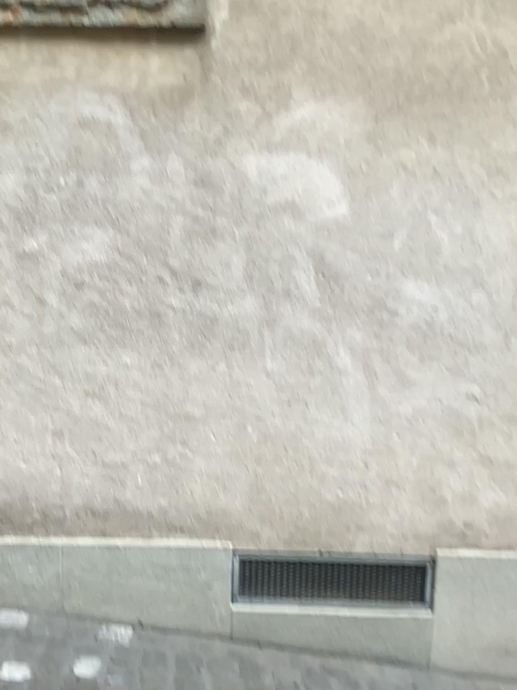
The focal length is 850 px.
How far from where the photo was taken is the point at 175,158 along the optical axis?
8.47 feet

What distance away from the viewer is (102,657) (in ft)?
8.91

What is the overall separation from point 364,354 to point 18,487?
120 centimetres

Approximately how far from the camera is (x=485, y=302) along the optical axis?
105 inches

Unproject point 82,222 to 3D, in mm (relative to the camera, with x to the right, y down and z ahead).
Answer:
(-539, -376, 2610)

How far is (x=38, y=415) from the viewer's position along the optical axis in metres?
2.71

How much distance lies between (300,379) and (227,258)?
1.45ft

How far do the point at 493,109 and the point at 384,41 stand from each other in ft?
1.23

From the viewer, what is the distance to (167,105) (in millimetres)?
2556

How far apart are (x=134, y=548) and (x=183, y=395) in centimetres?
55

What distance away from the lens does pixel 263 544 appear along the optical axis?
2.79 metres

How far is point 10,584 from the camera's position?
2797 mm

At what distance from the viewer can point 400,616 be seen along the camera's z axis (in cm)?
283

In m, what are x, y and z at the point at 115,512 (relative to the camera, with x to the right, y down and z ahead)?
(-0.47, 0.55, 2.77)

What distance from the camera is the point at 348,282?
104 inches

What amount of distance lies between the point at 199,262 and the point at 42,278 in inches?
19.4

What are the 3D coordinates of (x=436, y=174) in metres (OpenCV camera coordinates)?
(0.53, -0.51, 2.60)
